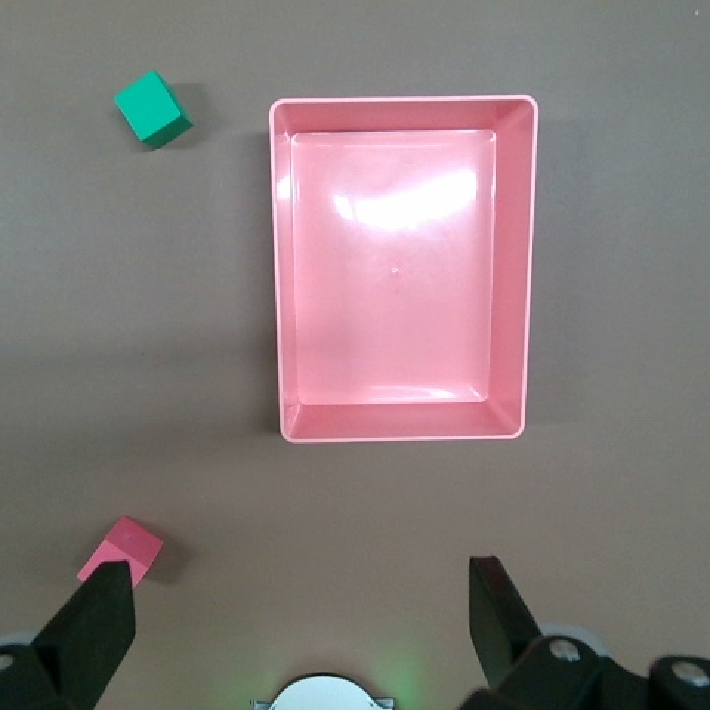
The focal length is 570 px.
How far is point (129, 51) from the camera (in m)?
0.589
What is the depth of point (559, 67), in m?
0.592
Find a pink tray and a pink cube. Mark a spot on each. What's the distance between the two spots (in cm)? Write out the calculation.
Pink tray: pixel (403, 195), depth: about 61.6 cm
Pink cube: pixel (130, 543), depth: about 65.6 cm
Gap across the image: about 49.6 cm
Depth gap = 65.6 - 61.6 = 4.0 cm
Straight-line distance = sqrt(gap across the image^2 + depth gap^2) = sqrt(49.6^2 + 4.0^2) = 49.8 cm
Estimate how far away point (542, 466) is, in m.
0.677
